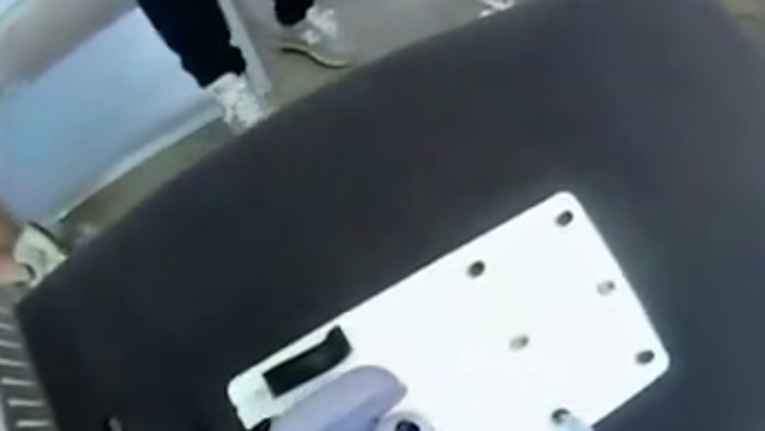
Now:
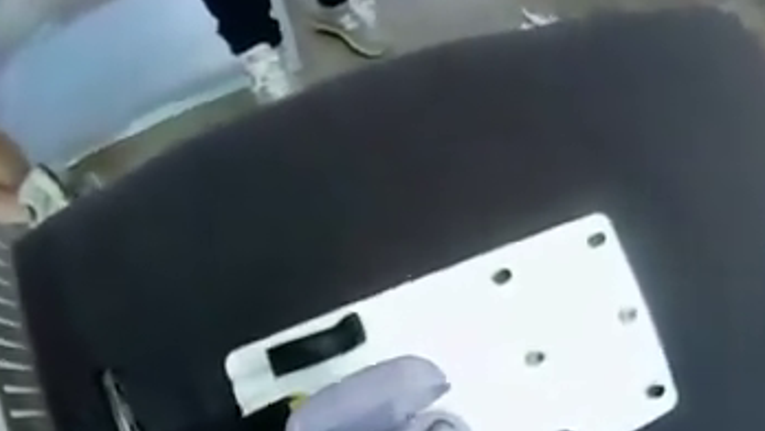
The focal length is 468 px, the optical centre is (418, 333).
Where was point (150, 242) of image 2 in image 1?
[143, 286]
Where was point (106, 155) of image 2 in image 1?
[95, 202]
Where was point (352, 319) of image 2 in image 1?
[336, 333]
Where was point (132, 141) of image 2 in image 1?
[119, 185]
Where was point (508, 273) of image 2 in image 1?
[482, 265]
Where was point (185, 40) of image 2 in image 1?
[155, 77]
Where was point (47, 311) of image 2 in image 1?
[57, 366]
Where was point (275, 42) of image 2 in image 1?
[240, 70]
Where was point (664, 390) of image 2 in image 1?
[654, 355]
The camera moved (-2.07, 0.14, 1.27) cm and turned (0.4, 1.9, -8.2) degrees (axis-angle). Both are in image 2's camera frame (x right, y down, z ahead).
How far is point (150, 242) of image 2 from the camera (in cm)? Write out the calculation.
Match in image 1: (143, 286)
Lens distortion: too large to triangulate
Estimated depth ≈ 30.8 cm
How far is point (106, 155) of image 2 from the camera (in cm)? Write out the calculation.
Match in image 1: (95, 202)
Lens distortion: too large to triangulate
Estimated depth ≈ 103.7 cm
